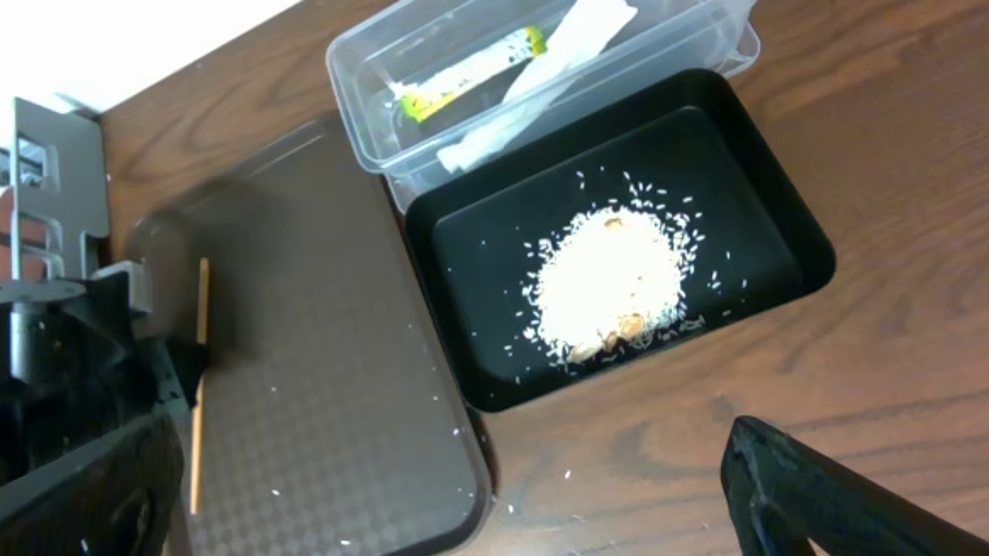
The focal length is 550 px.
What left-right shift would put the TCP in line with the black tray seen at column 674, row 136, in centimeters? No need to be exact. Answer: 18 cm right.
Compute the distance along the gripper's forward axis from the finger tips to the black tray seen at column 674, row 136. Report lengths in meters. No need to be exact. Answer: 0.37 m.
